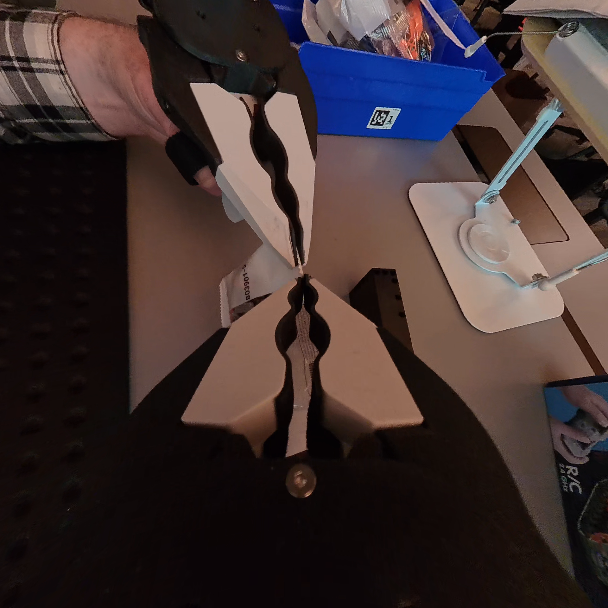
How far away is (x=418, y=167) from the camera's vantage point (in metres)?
0.389

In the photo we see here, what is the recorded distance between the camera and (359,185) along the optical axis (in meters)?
0.347

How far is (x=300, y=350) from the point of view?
0.236 metres

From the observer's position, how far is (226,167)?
5.09 inches

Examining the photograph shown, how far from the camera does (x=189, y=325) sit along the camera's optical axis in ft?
0.760

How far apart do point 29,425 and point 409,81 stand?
0.494 metres

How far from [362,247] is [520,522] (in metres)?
0.285

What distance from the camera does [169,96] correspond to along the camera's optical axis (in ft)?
0.394

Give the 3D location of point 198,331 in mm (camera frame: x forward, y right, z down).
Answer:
(232, -96, 25)

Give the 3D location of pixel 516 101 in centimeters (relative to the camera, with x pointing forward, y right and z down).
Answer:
(162.6, 135.6, -129.1)

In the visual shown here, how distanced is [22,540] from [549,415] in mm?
445

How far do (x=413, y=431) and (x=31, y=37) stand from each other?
336 millimetres

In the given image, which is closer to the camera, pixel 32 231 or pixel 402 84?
pixel 32 231

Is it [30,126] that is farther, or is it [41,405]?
[30,126]

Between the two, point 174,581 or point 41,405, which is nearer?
point 174,581

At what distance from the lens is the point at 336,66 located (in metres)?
0.282

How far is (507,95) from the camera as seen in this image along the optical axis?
162.9cm
